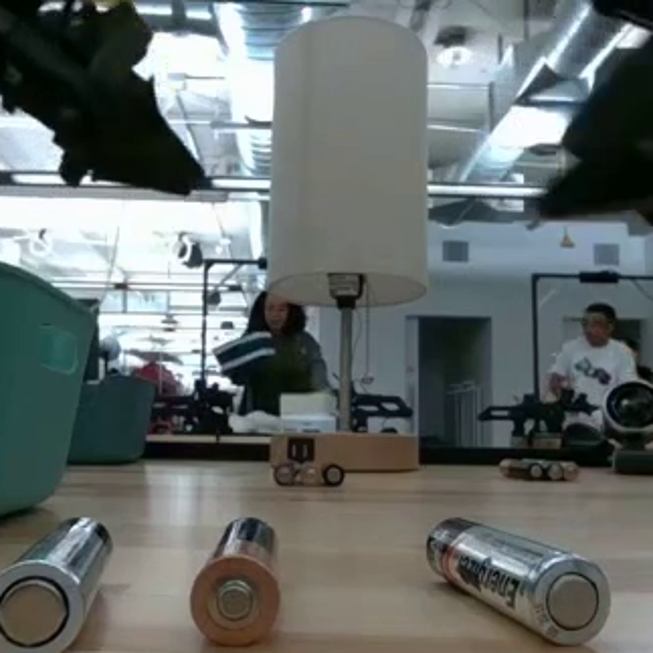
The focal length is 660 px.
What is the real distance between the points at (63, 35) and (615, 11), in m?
0.354
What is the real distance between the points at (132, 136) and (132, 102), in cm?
2.4
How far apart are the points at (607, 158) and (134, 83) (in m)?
0.321
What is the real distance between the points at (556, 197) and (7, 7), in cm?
39.5
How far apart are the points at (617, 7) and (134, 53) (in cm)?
27.2
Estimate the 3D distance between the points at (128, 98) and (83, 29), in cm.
6.8
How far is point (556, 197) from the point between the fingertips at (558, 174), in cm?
1.9
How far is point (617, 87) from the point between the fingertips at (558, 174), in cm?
3.4
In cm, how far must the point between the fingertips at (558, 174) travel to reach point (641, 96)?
3.6
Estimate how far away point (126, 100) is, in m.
0.450
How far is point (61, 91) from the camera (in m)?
0.456
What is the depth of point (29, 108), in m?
0.466
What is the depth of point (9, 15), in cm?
44.4
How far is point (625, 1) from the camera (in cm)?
28.6
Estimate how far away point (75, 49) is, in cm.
46.4
